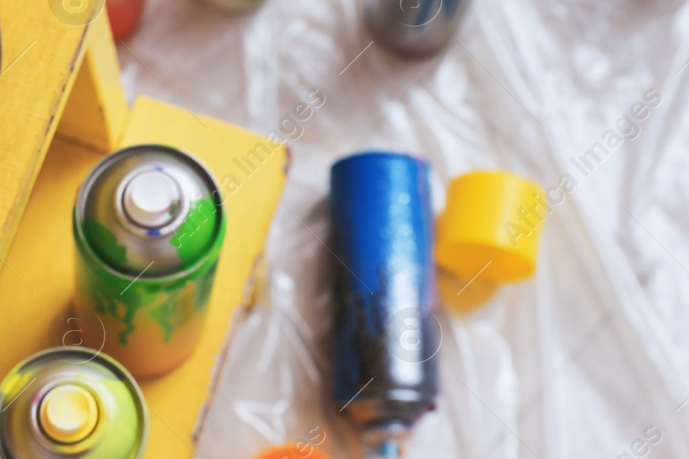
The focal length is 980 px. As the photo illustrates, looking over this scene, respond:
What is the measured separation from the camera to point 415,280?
0.85 metres

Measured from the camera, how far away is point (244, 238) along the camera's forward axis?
75 centimetres

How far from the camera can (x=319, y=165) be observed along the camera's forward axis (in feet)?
3.20

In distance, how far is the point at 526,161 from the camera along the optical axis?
1.01m

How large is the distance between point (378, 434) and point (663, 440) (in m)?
0.28

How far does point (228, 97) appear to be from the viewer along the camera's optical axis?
0.98 meters

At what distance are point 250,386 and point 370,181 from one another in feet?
0.72

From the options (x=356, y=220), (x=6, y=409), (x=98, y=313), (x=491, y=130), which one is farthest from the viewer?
(x=491, y=130)

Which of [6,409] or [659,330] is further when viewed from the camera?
[659,330]

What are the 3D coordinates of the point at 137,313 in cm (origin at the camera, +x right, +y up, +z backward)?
(-13, -5, -59)

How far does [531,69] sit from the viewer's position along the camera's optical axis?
1031 mm

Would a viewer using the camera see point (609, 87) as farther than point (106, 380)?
Yes

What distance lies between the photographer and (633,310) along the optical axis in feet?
3.18

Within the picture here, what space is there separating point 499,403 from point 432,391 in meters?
0.12

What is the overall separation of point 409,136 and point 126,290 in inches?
19.4

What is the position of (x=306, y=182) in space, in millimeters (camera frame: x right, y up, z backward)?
(-38, 47, -965)

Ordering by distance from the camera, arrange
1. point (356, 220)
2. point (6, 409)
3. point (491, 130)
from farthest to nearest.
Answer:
point (491, 130), point (356, 220), point (6, 409)

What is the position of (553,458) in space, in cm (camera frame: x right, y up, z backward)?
(19, -20, -92)

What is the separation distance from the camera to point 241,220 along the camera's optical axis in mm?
751

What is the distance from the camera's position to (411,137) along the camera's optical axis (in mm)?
1003

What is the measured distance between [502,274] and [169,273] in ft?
1.47

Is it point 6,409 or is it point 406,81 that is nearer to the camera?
point 6,409

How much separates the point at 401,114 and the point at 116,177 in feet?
1.64
